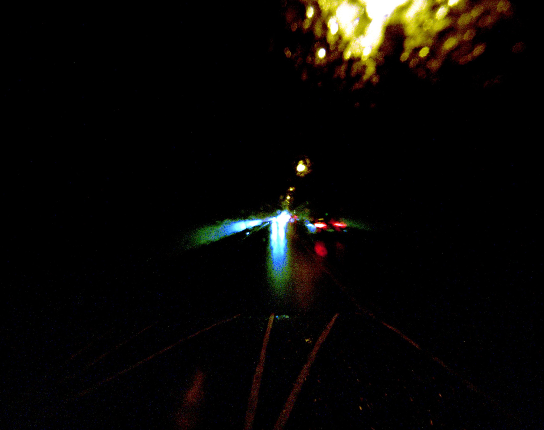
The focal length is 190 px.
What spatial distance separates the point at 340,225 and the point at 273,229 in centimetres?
1341

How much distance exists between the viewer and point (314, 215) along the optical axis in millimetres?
37442

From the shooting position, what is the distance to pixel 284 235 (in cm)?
1543

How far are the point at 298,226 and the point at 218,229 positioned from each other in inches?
621

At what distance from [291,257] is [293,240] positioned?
5238 mm

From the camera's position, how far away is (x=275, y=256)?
25.7ft

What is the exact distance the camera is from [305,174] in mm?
15172

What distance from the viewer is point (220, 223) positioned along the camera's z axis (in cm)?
1268

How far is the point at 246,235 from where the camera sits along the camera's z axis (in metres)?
14.7

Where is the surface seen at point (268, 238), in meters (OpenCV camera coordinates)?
(-0.33, 1.52, 13.33)

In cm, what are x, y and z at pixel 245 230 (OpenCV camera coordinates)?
(-285, 140, 1988)

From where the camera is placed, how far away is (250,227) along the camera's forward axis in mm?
23504

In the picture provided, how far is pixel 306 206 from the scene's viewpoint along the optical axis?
1949 inches

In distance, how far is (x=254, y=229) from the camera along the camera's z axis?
21587 mm

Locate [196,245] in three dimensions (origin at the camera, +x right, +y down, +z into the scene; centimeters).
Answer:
(-340, 126, 849)

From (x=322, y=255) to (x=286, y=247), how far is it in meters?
2.68

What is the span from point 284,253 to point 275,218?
33.2m
